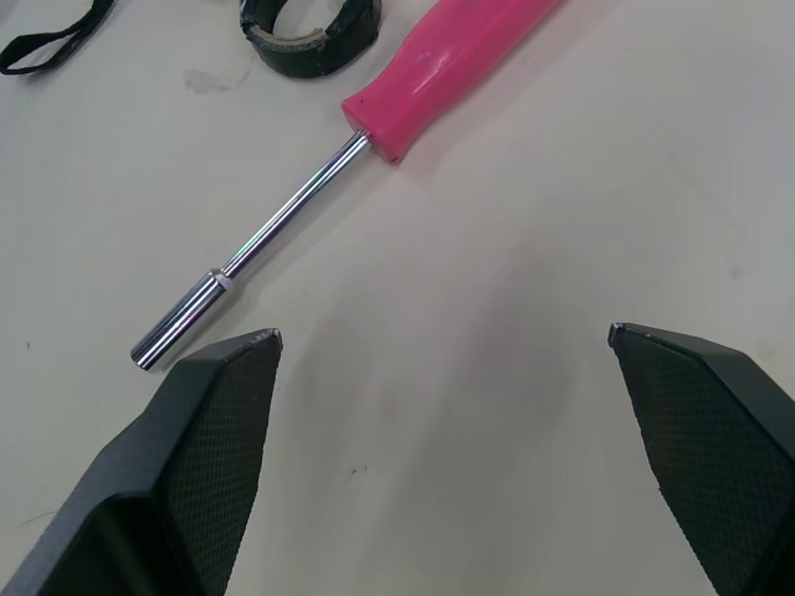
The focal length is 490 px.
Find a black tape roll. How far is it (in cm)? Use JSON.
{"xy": [321, 52], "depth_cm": 14.7}
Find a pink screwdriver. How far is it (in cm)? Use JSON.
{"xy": [462, 37], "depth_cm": 13.7}
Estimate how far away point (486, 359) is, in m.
0.126
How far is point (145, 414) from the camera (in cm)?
6.4
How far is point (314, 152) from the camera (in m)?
0.154
